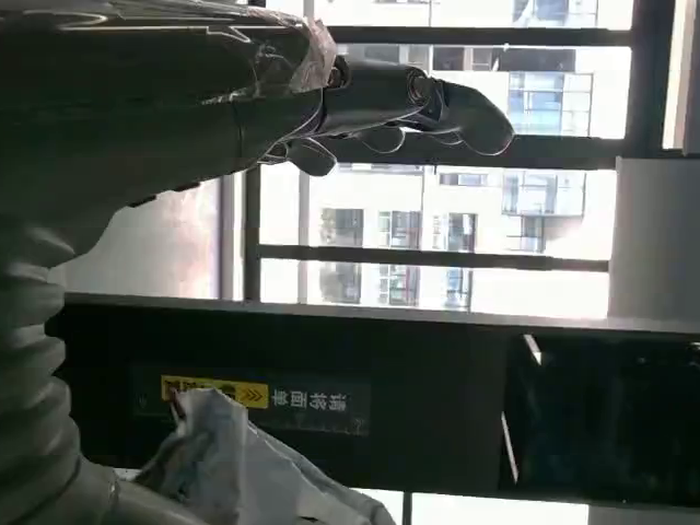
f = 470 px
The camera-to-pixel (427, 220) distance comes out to 2.57 meters.
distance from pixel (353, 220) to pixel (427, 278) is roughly 0.53 meters
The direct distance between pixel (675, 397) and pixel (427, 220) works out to 2.26 meters.
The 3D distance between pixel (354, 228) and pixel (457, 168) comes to 0.66 meters.
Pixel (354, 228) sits 2.66 meters from the camera.
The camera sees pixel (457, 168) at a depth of 2.51 meters.
